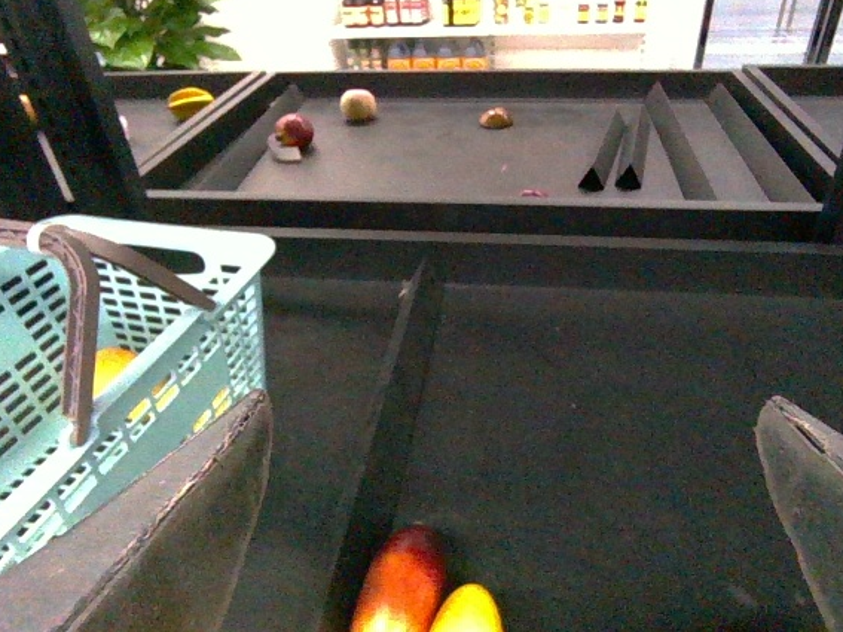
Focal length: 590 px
Prompt: What's the remaining forward stroke to the yellow fruit near (470, 610) in centimeters? Tell me briefly.
Response: Still 17.5 cm.

Prompt: Lateral offset, tool tip to the basket near (199, 363) in centimeters? Tell me briefly.
Response: Should be 21.5 cm left.

Prompt: Determine if the end effector, advanced 34 cm along its pointing direction, would still be short of the mango near (400, 595).
Response: No

Prompt: Left of the end effector or right of it, where's the mango near (400, 595)? Answer in a sentence.
Response: For the mango near (400, 595), it's left.

Prompt: What's the vertical misalignment between the gripper heading and the mango near (400, 595), seen in the wrist cam in centimeters? Tell me briefly.
Response: Approximately 34.3 cm down.

